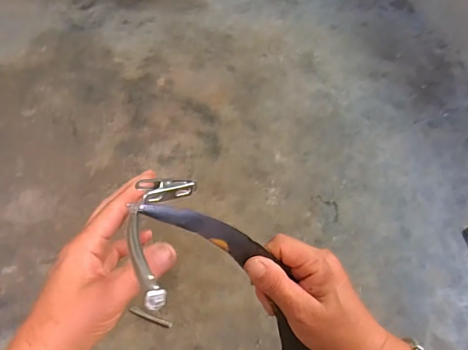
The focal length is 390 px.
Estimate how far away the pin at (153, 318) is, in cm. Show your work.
Endpoints: (130, 308), (171, 326)
Physical span ≈ 7.9 cm
Span in pixels = sqrt((171 - 130)^2 + (326 - 308)^2) = 45 px
Depth = focal length * physical span / span in pixels = 390 * 7.9 / 45 = 68.5 cm
